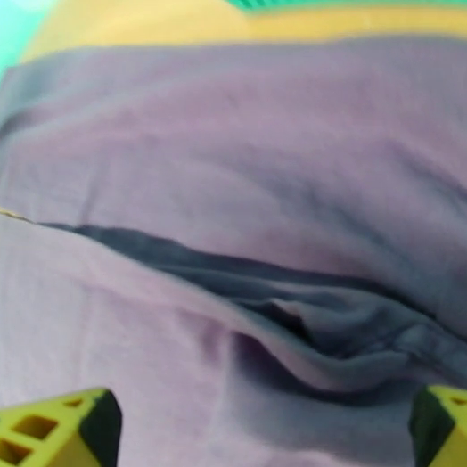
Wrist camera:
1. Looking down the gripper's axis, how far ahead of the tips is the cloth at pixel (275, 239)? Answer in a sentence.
Projected onto the approach axis, the distance from the fingertips to the cloth at pixel (275, 239) comes to 10.1 cm.
